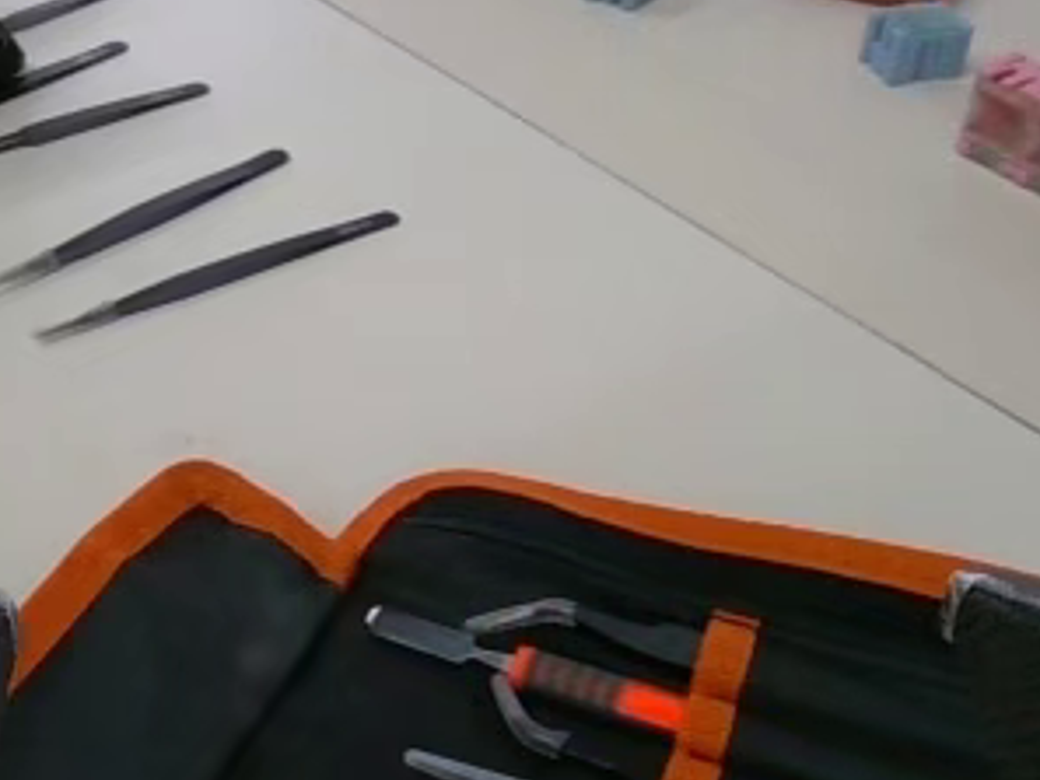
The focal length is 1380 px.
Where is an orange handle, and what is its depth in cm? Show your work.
Position in the image: (583, 687)
Opposite edges: (513, 664), (680, 717)
Apparent size = sqrt((680 - 513)^2 + (717 - 664)^2) = 175 px
Physical size ≈ 3.5 cm
Distance = focal length * physical size / apparent size = 1380 * 3.5 / 175 = 27.6 cm
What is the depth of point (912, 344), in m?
0.374
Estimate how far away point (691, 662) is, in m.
0.287
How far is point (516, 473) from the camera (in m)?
0.334
